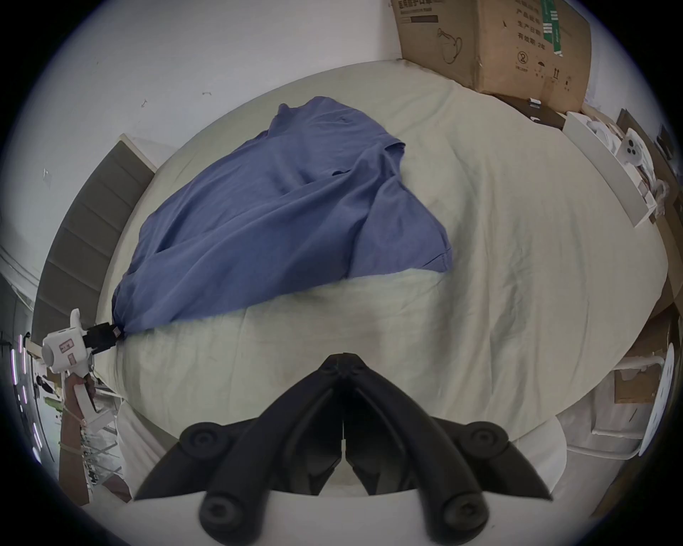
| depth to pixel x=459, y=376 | 12.0 centimeters |
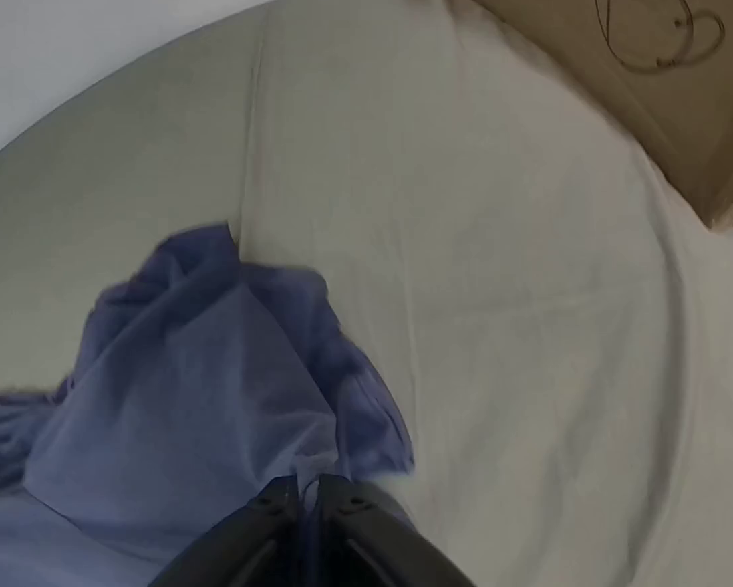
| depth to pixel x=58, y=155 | 35.9 centimeters |
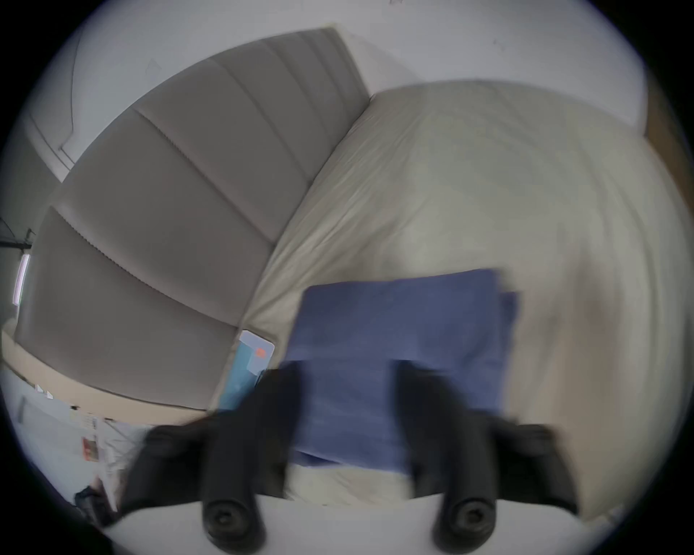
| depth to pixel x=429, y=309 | 19.2 centimeters |
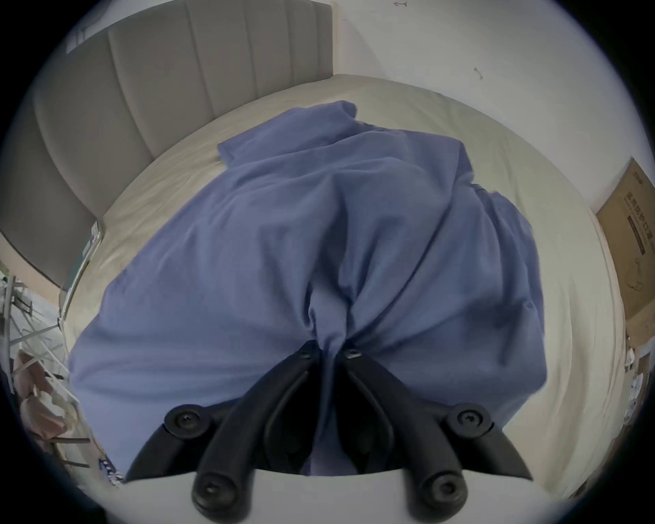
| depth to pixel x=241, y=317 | 9.9 centimeters |
